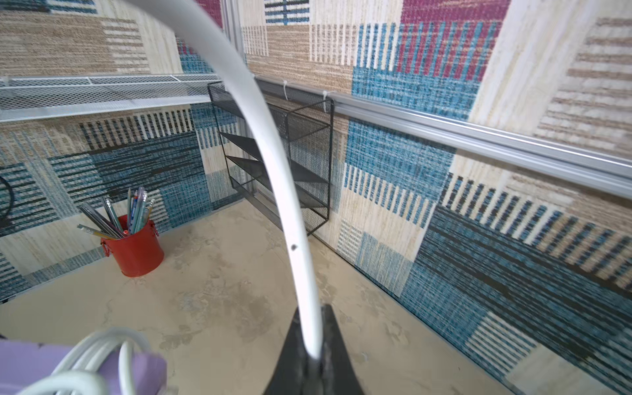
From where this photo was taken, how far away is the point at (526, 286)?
About 345 millimetres.
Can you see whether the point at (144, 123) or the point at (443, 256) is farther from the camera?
The farther one is the point at (144, 123).
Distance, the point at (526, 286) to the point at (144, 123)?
879 millimetres
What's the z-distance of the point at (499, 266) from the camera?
The camera is 363 millimetres from the point at (499, 266).
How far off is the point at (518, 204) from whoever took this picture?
It's roughly 319 millimetres from the lens.
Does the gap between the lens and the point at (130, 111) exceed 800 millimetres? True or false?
False
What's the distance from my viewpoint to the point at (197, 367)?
Roughly 401 millimetres.
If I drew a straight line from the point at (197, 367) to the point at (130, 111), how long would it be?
approx 578 millimetres
